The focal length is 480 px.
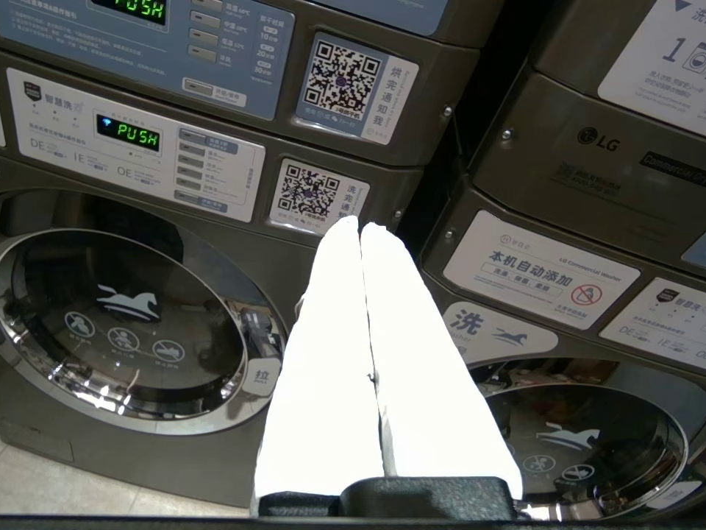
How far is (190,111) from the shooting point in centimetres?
49.1

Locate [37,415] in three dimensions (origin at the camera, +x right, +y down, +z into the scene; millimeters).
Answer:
(-667, 317, 958)

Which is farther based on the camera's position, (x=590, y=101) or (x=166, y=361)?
(x=166, y=361)

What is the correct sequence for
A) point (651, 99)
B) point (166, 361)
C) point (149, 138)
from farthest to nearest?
1. point (166, 361)
2. point (149, 138)
3. point (651, 99)

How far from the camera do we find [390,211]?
57.7 cm

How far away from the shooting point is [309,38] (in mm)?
439

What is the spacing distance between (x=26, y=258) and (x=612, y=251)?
786 millimetres

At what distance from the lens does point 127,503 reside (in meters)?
1.081

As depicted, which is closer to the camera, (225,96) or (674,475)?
(225,96)

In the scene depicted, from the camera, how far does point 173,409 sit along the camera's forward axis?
878mm

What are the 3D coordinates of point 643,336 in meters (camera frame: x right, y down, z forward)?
(0.358, 0.088, 0.625)

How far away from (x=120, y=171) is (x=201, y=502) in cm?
91.6

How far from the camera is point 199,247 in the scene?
62.1 cm

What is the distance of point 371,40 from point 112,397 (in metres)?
0.771

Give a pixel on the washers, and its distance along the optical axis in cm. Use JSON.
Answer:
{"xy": [117, 324], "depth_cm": 74.9}

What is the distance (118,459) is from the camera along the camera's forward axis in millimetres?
1032

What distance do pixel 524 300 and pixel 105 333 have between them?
2.110 feet

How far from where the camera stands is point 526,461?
860 millimetres
